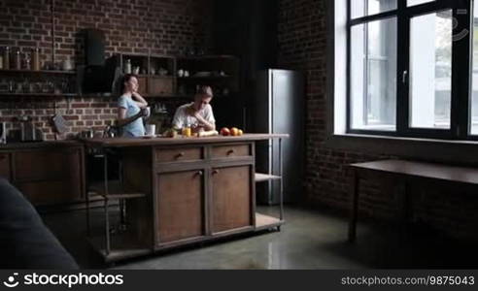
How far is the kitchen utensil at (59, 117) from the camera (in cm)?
566.8
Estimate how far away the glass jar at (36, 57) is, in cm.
542.2
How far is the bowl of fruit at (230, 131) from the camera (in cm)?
424.6
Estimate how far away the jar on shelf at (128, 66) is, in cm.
601.2
